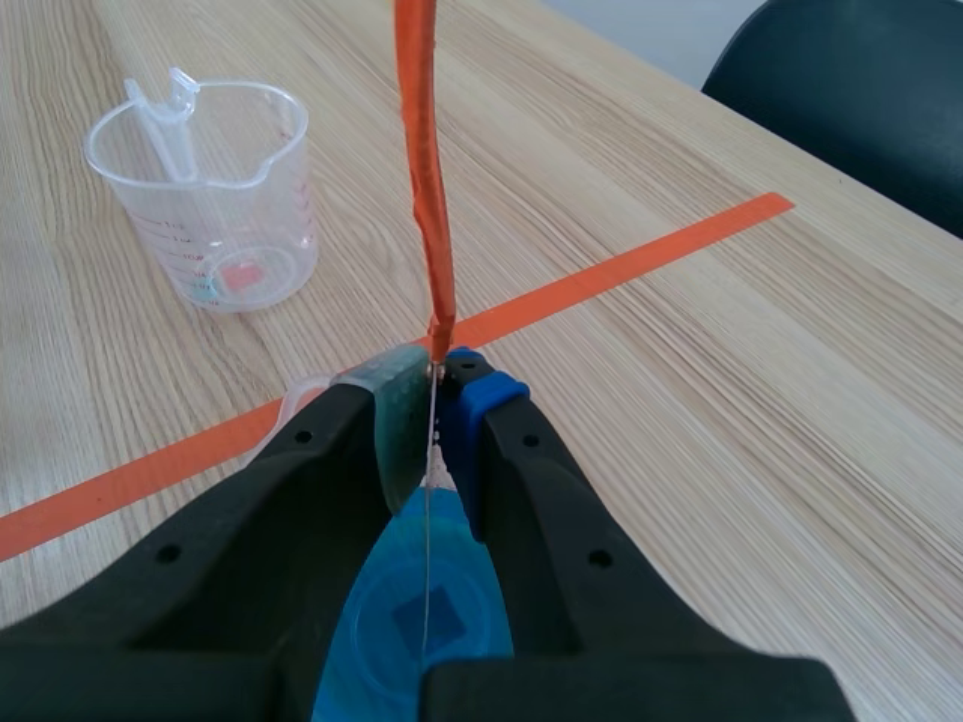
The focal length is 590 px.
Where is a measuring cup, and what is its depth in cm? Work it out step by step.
Pixel: (205, 166)
Edge pixels: (191, 78), (209, 308)
Size in pixels = sqrt((209 - 191)^2 + (308 - 78)^2) = 231 px
True size: about 11.3 cm
Depth = focal length * true size / size in pixels = 590 * 11.3 / 231 = 28.9 cm
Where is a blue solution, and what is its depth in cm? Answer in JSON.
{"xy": [372, 670], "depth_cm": 19.4}
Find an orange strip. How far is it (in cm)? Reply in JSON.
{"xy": [125, 485], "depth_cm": 24.3}
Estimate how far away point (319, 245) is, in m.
0.346
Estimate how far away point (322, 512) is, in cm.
8.7
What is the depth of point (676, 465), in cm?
25.7
